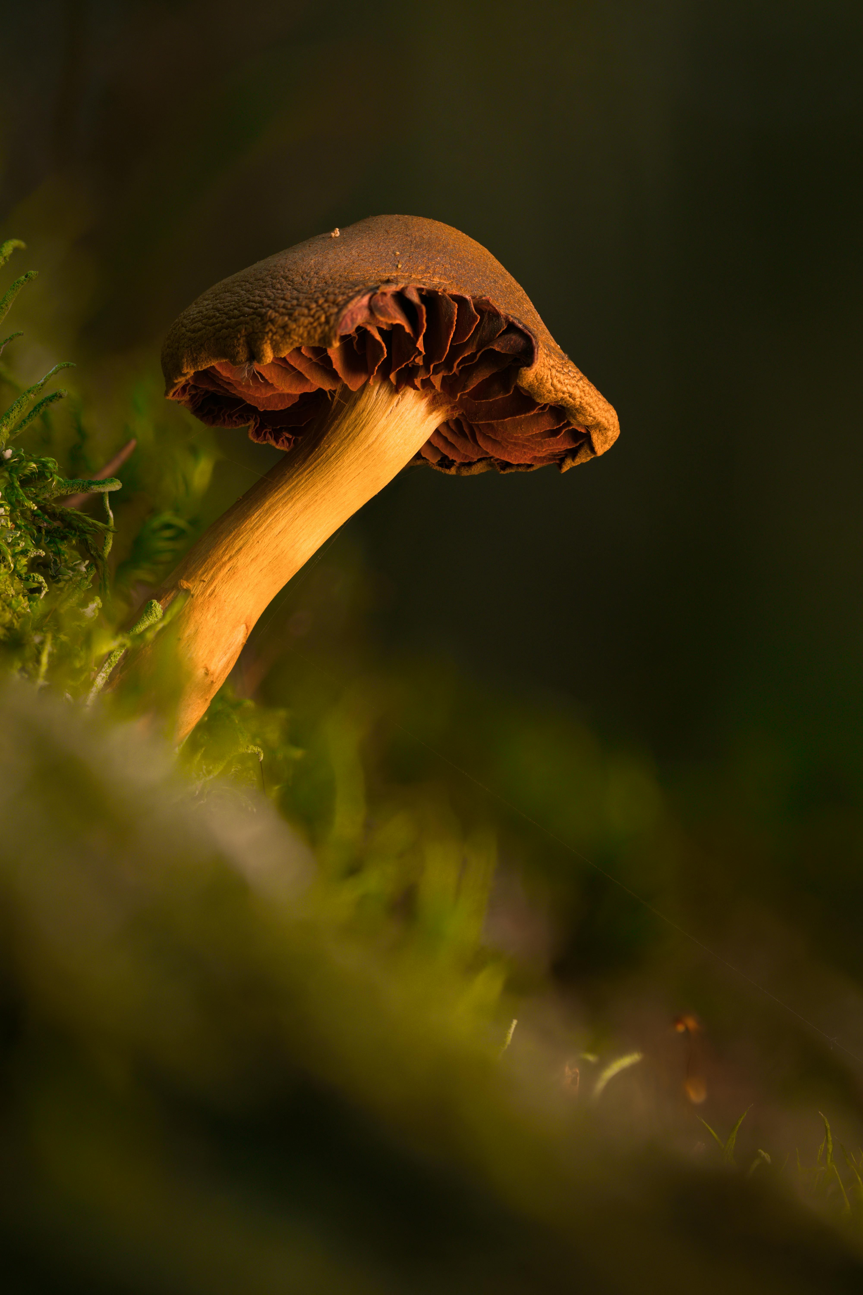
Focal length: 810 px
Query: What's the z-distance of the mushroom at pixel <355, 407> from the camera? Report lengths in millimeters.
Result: About 70 millimeters
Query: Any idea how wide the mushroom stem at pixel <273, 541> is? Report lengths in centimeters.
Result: About 0.8 centimeters
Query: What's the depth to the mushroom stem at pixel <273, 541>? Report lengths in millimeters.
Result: About 70 millimeters
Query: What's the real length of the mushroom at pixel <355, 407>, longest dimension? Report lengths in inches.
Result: About 1.8 inches
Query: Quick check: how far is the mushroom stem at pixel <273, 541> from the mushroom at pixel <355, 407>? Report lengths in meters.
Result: About 0.014 meters
